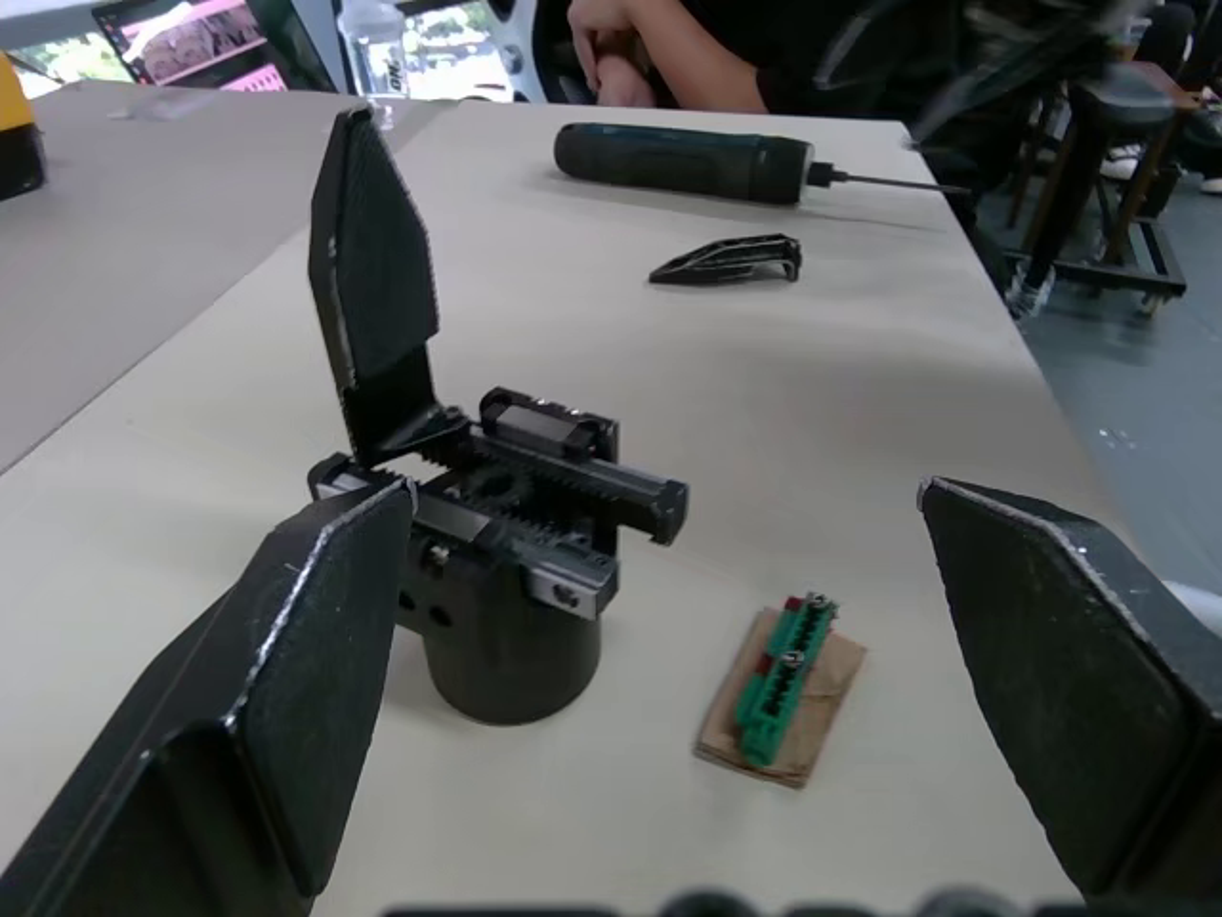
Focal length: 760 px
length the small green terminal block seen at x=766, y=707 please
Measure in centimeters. 4.7
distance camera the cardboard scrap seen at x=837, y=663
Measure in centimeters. 20.6
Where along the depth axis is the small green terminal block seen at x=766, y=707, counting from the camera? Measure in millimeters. 184
